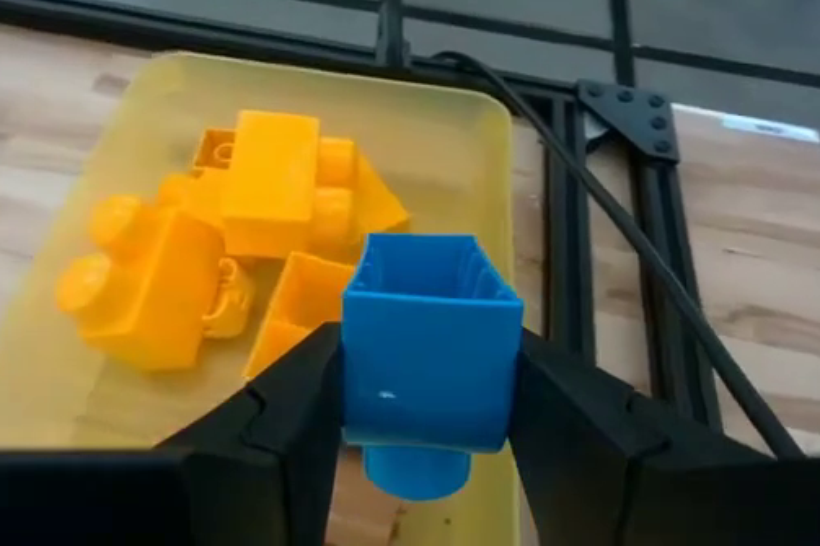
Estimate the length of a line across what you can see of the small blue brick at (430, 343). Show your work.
True size ≈ 6.3 cm
Opposite edges: (426, 500), (433, 236)
Size in the image = √((433 - 426)² + (500 - 236)²) = 264 px
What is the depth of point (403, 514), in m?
0.221
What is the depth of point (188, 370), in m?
0.252
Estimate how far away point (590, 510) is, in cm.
6.9
